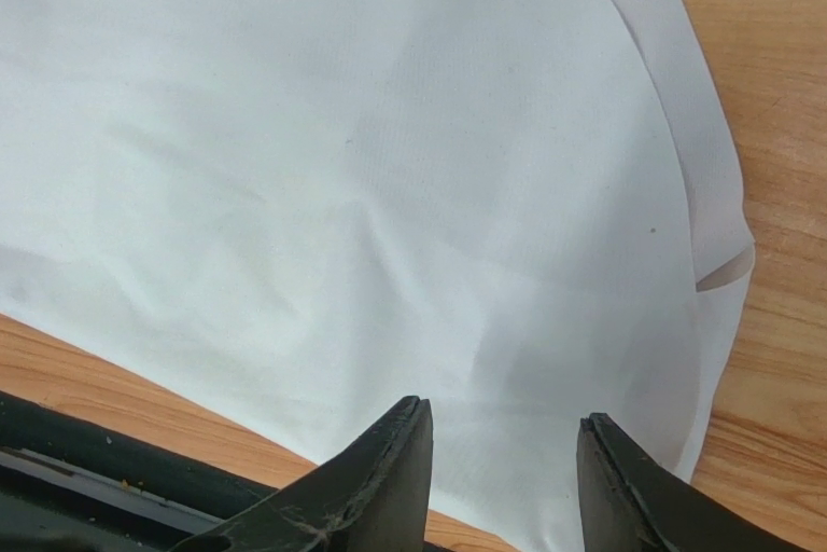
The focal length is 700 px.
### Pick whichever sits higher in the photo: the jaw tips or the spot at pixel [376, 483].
the jaw tips

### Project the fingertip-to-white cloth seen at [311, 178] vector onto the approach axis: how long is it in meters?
0.054

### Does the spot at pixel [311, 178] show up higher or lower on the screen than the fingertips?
higher

